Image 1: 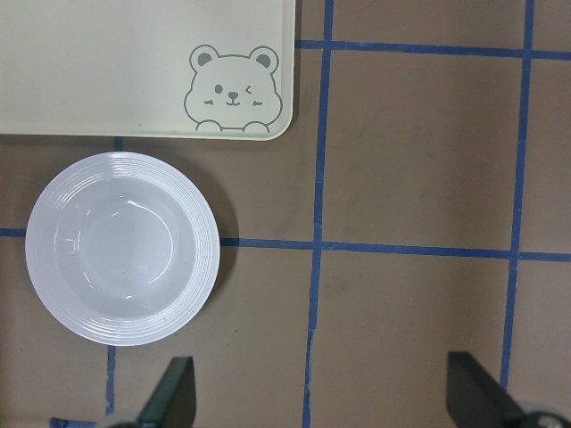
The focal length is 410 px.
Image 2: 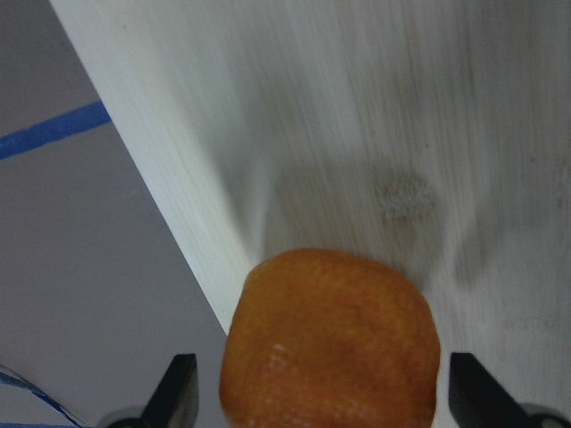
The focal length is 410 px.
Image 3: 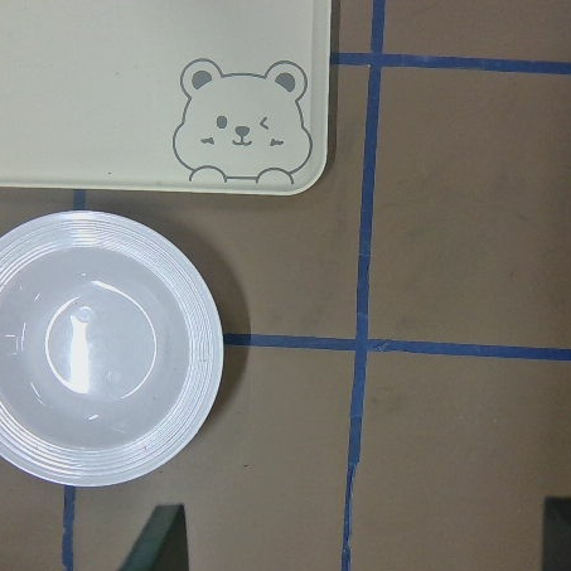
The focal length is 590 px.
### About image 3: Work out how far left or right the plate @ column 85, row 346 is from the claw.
Left 21.1 cm

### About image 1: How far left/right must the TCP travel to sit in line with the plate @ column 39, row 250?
Left 29.8 cm

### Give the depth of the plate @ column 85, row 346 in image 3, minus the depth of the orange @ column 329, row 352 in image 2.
38.3 cm

